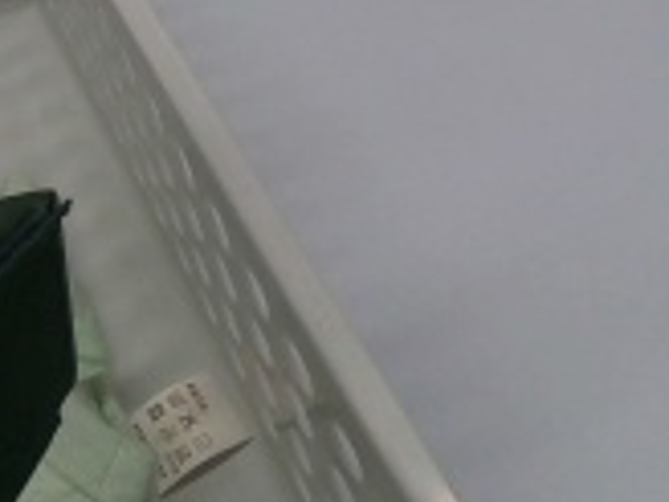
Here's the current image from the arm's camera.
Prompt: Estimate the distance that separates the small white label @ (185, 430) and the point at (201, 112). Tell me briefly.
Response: Around 0.083 metres, point to point.

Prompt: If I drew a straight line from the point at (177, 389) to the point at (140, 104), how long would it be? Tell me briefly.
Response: ~0.068 metres

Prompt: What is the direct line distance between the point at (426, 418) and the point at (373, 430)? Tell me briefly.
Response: Just about 0.090 metres.

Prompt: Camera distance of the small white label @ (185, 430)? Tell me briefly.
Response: 0.202 metres.

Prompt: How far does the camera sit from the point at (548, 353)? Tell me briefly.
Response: 0.213 metres, roughly.

